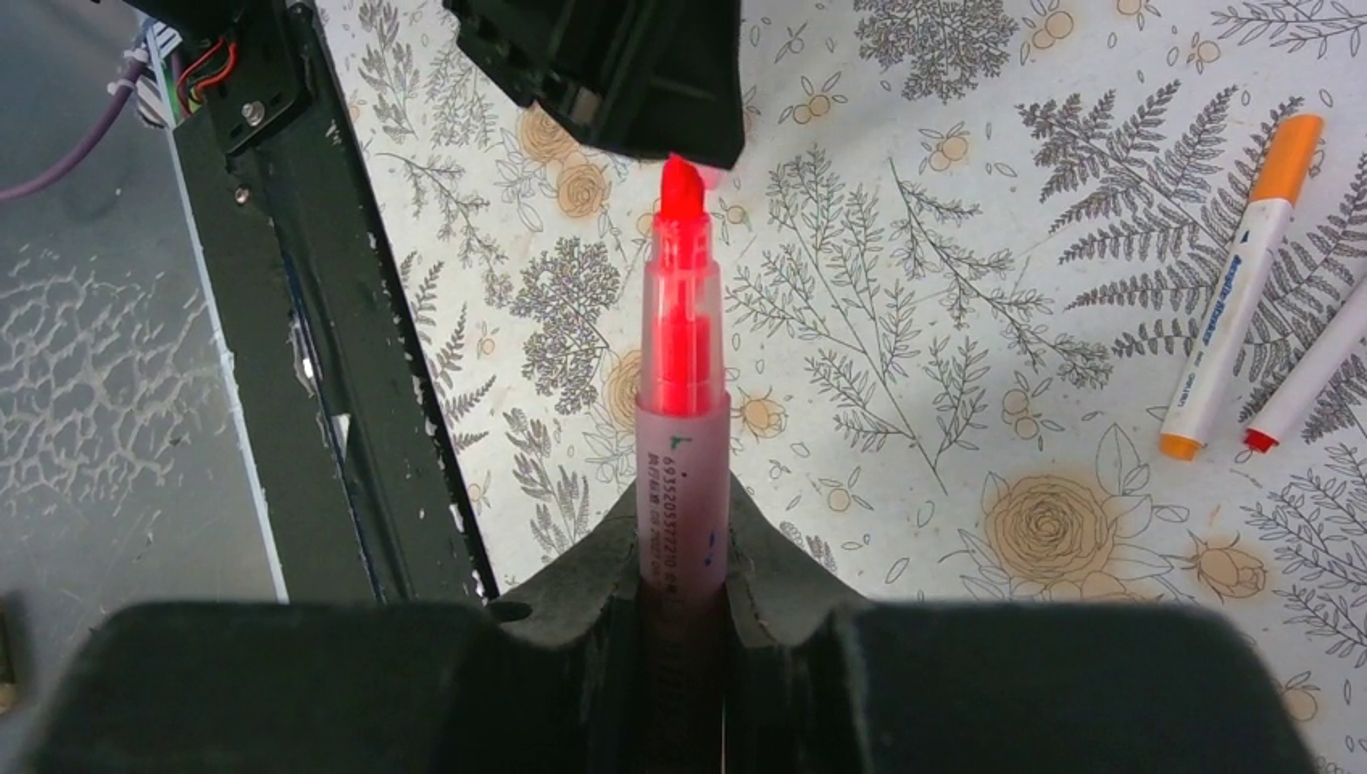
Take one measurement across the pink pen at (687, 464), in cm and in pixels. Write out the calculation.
True size ≈ 1.0 cm
Opposite edges: (639, 464), (727, 464)
Size in pixels = 727 - 639 = 88 px
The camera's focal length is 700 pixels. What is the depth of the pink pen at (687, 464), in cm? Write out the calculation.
Distance = focal length × true size / size in pixels = 700 × 1.0 / 88 = 8.0 cm
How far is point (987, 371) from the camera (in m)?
0.268
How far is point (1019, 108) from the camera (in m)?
0.273
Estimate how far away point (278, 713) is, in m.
0.031
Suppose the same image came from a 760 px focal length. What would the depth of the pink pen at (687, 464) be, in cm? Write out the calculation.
Distance = focal length × true size / size in pixels = 760 × 1.0 / 88 = 8.6 cm
